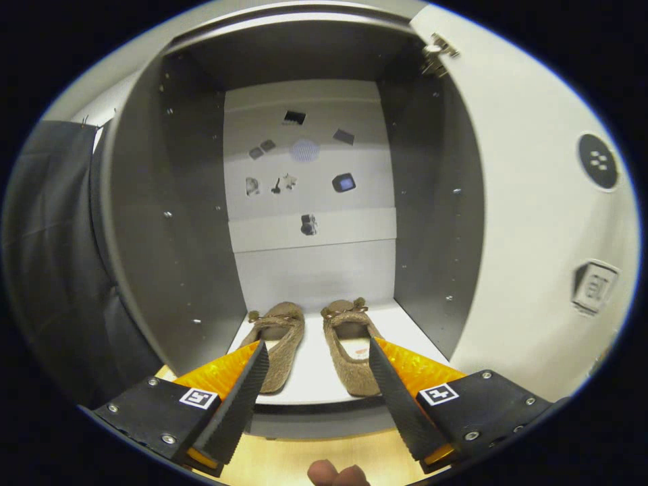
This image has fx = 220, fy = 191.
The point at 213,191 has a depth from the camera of 34 centimeters.
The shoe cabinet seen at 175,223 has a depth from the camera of 22 centimeters.
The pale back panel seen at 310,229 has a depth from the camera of 42 centimeters.
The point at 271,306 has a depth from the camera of 45 centimeters.
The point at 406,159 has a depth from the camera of 35 centimeters.
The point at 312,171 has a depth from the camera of 41 centimeters.
